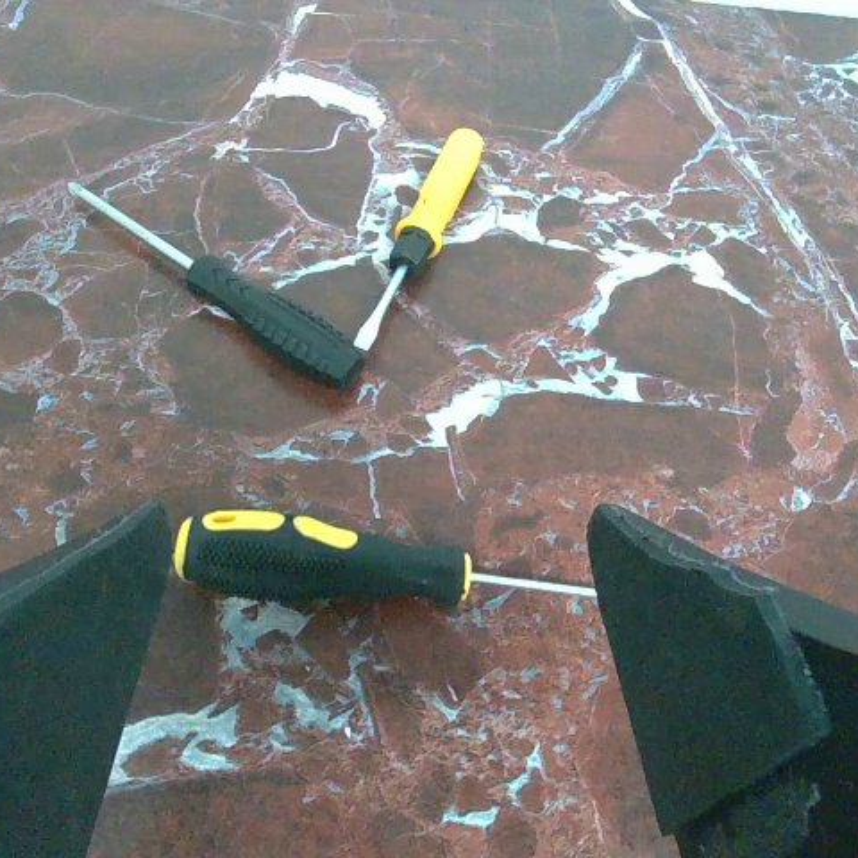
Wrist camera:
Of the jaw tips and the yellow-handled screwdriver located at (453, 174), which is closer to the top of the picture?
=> the yellow-handled screwdriver located at (453, 174)
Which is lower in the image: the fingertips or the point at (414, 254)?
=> the fingertips
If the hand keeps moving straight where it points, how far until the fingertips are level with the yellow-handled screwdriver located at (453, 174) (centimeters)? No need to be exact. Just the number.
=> 18
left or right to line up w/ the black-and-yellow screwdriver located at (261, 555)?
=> left
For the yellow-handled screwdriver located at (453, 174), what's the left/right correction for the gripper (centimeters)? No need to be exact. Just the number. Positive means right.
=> 4
